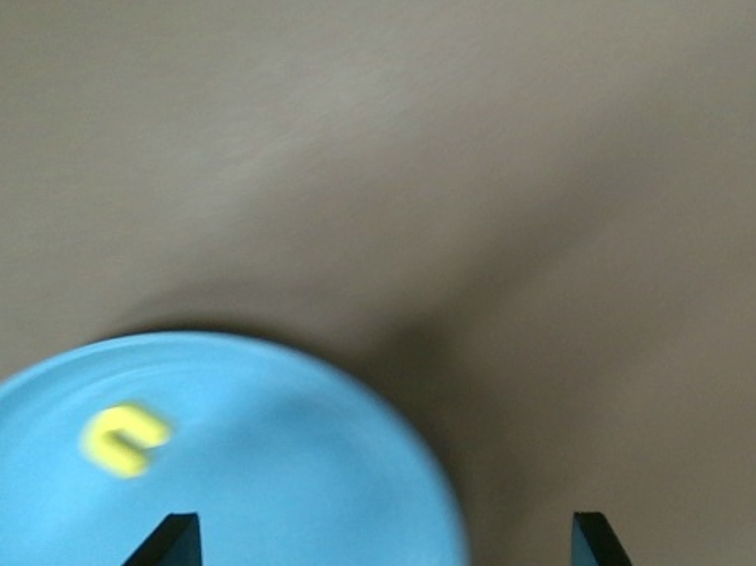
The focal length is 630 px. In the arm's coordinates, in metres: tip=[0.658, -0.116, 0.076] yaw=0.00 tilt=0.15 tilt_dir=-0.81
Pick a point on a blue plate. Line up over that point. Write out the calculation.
Blue plate: pixel (312, 542)
Where the gripper would land: (381, 430)
Gap right in the picture ≈ -0.029 m
Gap up in the picture ≈ -0.052 m
Picture right, in the arm's axes = (cos(yaw), sin(yaw)) = (cos(0.00), sin(0.00)) = (1.000, 0.000)
Picture up, in the arm's axes = (-sin(yaw), cos(yaw)) = (0.000, 1.000)
Move = gap right * picture right + gap up * picture up = -0.029 * (1.000, 0.000) + (-0.052) * (0.000, 1.000) = (-0.029, -0.052) m
Target = tip + move = (0.658, -0.116) + (-0.029, -0.052) = (0.629, -0.168) m
Length of the move = sqrt((-0.029)^2 + (-0.052)^2) = 0.060 m
Lined up before the move (within 0.02 m)? 0.060 >= 0.02, so no
